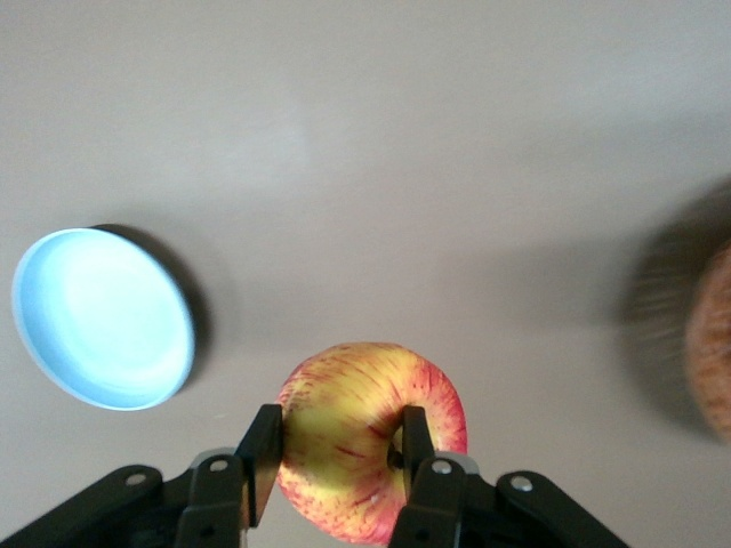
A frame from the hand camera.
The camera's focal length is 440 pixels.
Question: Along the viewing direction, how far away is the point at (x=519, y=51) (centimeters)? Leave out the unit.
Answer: 33.7

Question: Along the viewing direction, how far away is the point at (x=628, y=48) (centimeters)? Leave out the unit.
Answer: 32.3

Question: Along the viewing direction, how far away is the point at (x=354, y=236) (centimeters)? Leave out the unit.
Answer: 40.2

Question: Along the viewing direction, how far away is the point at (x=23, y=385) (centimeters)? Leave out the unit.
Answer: 52.9

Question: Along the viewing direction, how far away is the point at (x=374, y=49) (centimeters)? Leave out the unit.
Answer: 35.5

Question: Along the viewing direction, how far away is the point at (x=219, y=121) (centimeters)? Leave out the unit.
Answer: 39.3

